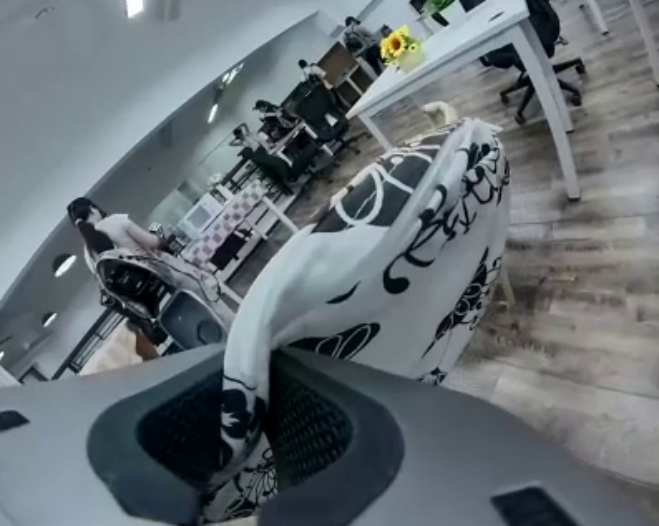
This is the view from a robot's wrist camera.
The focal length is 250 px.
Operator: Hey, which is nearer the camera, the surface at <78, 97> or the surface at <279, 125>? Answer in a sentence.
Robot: Pretty sure it's the surface at <78, 97>.
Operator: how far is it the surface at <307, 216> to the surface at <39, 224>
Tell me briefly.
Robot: Roughly 3.4 m in a straight line.
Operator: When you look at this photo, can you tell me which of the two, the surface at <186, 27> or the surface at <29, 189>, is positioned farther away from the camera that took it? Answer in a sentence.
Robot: The surface at <186, 27> is the farther one.
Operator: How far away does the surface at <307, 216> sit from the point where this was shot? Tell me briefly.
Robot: Somewhere near 3.0 m.
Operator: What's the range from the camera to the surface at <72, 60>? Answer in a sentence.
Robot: It's about 1.4 m away.
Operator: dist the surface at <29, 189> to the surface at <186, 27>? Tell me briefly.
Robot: Somewhere around 3.4 m.
